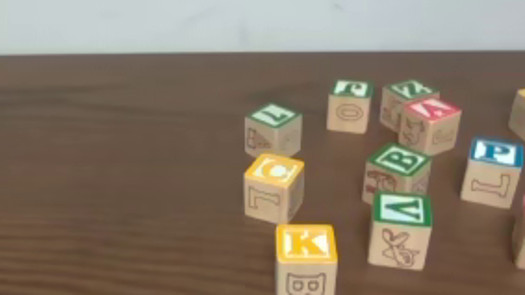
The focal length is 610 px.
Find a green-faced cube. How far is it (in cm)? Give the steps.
Position in the image: (273, 121)
Endpoints: (245, 129), (301, 129)
Span in pixels = 301 - 245 = 56 px
Actual span ~ 3.9 cm
Distance = focal length * actual span / span in pixels = 610 * 3.9 / 56 = 42.5 cm
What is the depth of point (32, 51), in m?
0.642
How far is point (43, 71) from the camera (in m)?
0.601
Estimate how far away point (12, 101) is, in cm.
54.7
